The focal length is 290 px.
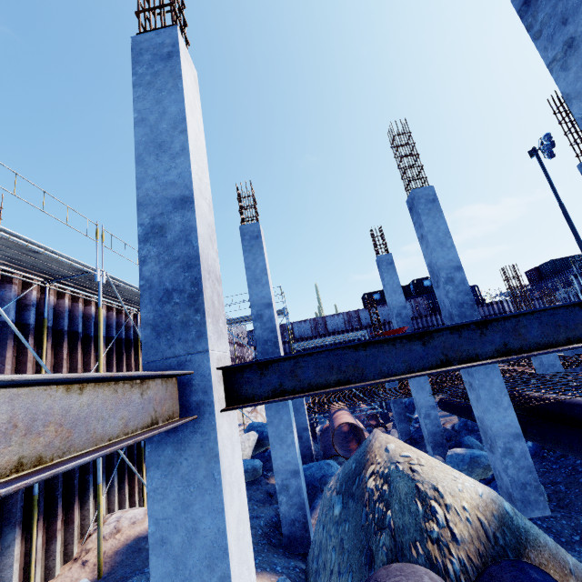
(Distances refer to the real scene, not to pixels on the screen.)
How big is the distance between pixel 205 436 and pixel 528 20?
6131 millimetres

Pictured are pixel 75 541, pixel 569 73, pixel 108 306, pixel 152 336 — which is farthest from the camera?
pixel 108 306

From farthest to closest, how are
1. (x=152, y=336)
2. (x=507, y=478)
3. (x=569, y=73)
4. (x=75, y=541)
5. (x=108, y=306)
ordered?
(x=108, y=306) > (x=75, y=541) > (x=507, y=478) > (x=569, y=73) > (x=152, y=336)

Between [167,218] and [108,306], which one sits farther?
[108,306]

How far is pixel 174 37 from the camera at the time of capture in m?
3.54

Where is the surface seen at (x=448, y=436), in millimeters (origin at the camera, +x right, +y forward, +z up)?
(7290, 13445, -6702)

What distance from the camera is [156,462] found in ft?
7.64

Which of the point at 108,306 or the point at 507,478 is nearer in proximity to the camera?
the point at 507,478

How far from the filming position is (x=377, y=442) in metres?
4.24

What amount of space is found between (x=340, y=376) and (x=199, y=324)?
4.42 feet

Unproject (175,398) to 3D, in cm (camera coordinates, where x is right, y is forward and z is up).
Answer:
(-95, 239, -88)

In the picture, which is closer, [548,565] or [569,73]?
[548,565]

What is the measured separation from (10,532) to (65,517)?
1472 millimetres

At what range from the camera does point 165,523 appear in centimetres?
221

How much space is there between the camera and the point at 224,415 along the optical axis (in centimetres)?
257

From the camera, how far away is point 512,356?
253cm

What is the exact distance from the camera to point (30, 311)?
7.26 metres

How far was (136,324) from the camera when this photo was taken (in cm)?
1145

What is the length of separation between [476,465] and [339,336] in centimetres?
772

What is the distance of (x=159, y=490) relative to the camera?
2273mm

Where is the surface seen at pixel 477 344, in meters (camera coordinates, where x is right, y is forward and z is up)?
(1.66, 2.58, -0.47)

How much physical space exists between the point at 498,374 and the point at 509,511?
4.41 meters

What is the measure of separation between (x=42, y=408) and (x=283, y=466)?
259 inches
